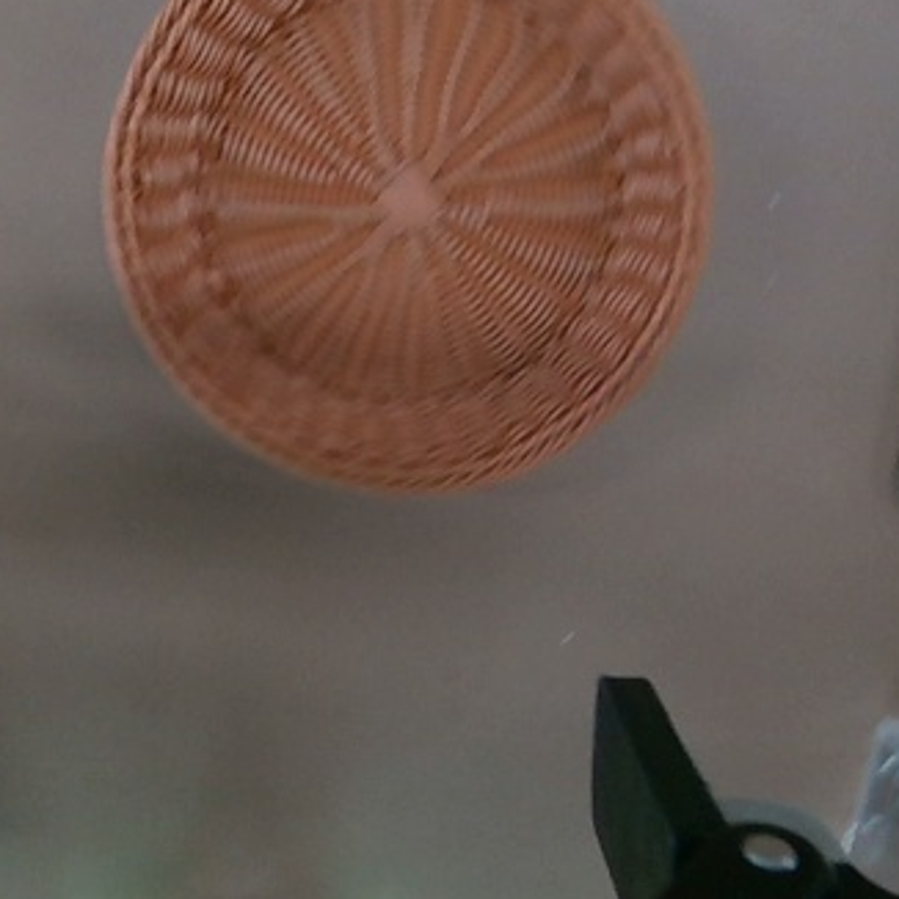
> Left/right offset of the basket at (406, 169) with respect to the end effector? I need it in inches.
1.3 in to the right
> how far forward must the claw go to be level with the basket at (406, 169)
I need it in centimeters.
around 41.3 cm
